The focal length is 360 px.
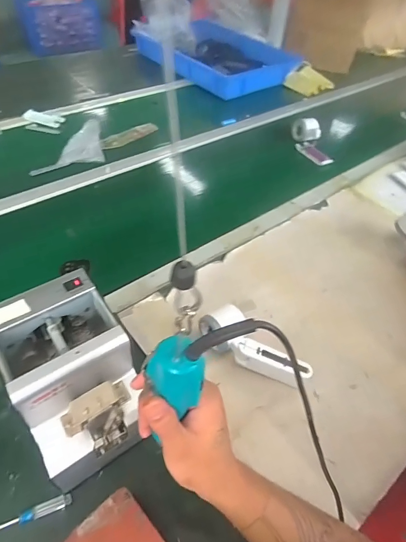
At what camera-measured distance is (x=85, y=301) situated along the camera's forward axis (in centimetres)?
44.2

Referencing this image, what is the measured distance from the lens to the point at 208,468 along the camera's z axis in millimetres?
343

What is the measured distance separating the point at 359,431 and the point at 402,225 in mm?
413

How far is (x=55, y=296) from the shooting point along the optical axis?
0.41m

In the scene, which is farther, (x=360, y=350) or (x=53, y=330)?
(x=360, y=350)

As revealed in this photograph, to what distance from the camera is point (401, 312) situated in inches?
24.03

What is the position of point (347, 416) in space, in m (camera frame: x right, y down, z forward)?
(0.199, 0.198, 0.511)

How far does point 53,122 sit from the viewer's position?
3.216 ft

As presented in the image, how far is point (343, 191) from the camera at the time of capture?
841 mm

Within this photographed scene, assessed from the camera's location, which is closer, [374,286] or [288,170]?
[374,286]

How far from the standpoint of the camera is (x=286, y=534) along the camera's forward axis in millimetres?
350

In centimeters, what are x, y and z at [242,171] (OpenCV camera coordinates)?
(20.9, -53.1, 188.2)

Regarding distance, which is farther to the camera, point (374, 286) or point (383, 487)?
point (374, 286)

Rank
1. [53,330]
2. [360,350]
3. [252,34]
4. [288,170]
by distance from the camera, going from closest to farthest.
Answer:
[53,330]
[360,350]
[252,34]
[288,170]

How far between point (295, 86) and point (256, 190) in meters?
0.68

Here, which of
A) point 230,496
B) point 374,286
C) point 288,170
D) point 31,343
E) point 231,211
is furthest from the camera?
point 231,211

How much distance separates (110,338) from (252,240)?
38.6cm

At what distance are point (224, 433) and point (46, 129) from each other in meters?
0.93

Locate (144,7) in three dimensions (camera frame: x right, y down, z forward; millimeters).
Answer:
(-224, -1013, 1325)

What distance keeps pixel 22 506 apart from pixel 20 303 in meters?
0.23

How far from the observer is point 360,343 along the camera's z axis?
577 millimetres

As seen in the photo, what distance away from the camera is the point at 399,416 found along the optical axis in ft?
1.69

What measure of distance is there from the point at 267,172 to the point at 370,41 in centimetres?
75.9
